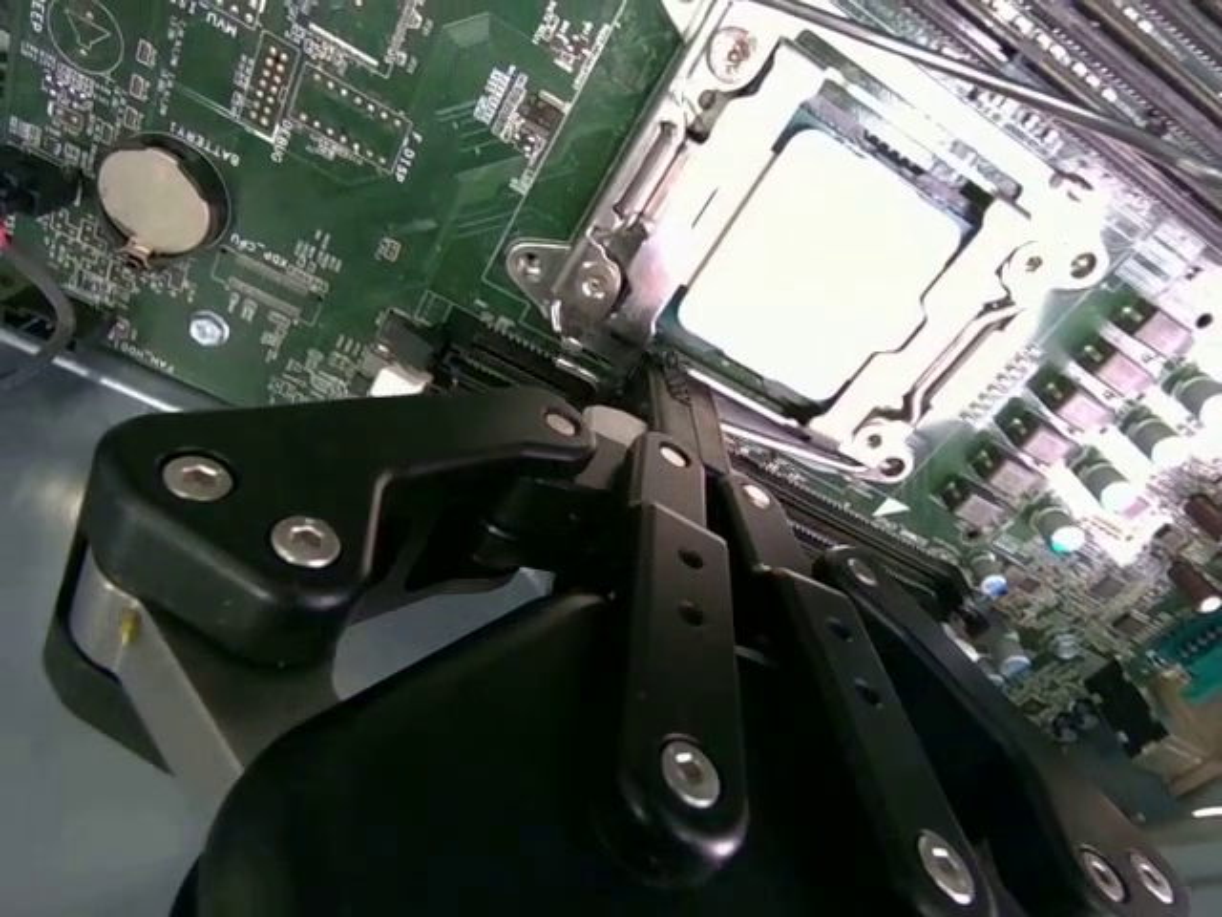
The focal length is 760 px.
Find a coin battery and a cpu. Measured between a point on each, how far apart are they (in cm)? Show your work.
Coin battery: pixel (161, 197), depth ≈ 13.9 cm
Cpu: pixel (823, 260), depth ≈ 14.2 cm
Offset in the image plane ≈ 12.4 cm
Depth offset = 14.2 − 13.9 = 0.3 cm
Total distance = √(offset in the image plane² + depth offset²) = √(12.4² + 0.3²) = 12.4 cm
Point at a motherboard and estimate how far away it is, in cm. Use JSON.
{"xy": [382, 174], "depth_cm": 14.3}
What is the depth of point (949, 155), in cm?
13.8
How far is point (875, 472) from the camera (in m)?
0.177
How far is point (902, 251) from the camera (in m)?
0.142
